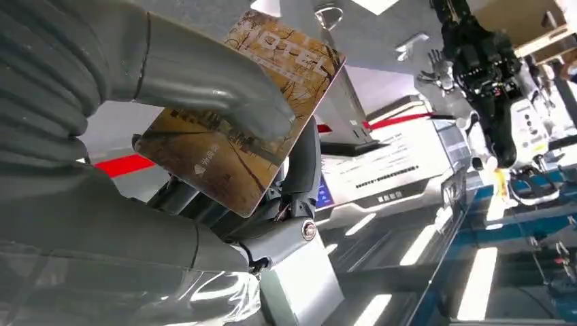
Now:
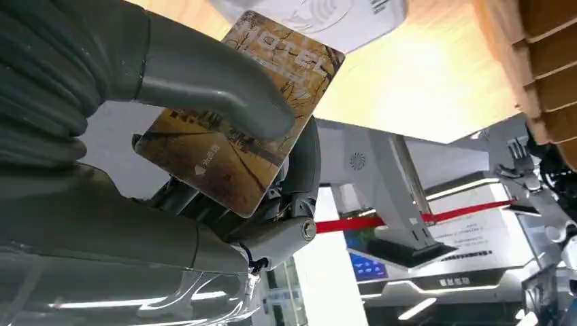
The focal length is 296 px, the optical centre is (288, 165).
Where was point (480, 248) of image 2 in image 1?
[409, 164]
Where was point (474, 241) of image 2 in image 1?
[404, 159]
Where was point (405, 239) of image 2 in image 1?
[348, 139]
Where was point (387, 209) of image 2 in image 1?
[332, 117]
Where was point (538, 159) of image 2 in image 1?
[451, 63]
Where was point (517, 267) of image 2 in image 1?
[437, 176]
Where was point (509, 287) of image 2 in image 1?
[432, 193]
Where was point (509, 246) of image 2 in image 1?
[431, 159]
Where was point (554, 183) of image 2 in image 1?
[462, 83]
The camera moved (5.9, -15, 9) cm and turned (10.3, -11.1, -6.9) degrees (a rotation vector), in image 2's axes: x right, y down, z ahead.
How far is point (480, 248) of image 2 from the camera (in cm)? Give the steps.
Same point in image 1: (409, 164)
Lens distortion: small
With the camera's turn undone = (409, 164) rotated by (-10.3, 11.1, 6.9) degrees = (482, 241)
Shift in y = 241 - 248 = -7 px, too small to triangulate
Depth by eye ≈ 656.3 cm
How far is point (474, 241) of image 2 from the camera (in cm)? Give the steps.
Same point in image 1: (404, 159)
Lens distortion: small
With the camera's turn undone = (404, 159) rotated by (-10.3, 11.1, 6.9) degrees = (476, 234)
Shift in y = 234 - 241 = -7 px, too small to triangulate
Depth by eye ≈ 665.1 cm
